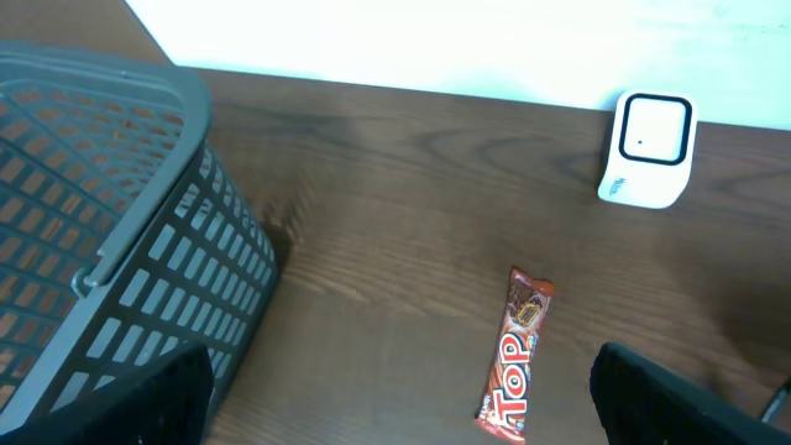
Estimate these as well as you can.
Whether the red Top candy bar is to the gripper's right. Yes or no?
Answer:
yes
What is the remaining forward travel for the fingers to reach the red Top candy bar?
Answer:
21.6 cm
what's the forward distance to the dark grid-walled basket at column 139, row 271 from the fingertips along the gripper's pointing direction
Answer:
16.2 cm
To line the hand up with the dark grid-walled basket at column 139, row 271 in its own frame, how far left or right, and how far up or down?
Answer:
left by 18.0 cm, down by 7.9 cm
